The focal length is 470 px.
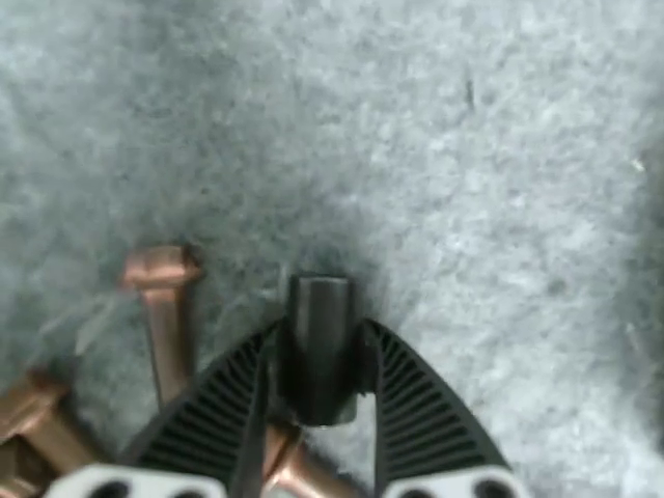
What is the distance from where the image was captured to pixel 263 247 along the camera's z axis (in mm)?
113

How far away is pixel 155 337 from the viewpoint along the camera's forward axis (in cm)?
10.9

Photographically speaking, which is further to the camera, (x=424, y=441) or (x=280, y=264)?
(x=280, y=264)

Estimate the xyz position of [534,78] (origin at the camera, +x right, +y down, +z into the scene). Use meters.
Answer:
(0.044, -0.039, 0.108)

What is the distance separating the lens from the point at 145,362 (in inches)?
4.62

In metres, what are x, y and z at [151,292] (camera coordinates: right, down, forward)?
(-0.043, 0.010, 0.105)

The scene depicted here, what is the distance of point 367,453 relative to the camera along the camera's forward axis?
11.8cm

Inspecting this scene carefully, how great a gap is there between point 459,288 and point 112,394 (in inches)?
3.56

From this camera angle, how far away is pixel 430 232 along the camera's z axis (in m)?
0.112

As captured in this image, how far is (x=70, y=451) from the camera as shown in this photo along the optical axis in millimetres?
111

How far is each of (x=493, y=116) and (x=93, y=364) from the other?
11.4 centimetres

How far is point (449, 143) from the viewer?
11.0 cm

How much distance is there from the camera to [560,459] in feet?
0.385

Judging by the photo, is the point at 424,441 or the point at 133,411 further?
the point at 133,411

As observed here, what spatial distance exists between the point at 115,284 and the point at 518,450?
0.354 ft

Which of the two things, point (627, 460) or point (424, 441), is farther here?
point (627, 460)

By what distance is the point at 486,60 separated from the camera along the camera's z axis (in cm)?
10.7

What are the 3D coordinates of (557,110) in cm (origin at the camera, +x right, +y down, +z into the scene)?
(4.9, -3.2, 10.8)

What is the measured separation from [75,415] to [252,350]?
0.182ft

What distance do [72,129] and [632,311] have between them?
0.462 ft

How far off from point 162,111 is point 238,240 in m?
0.035
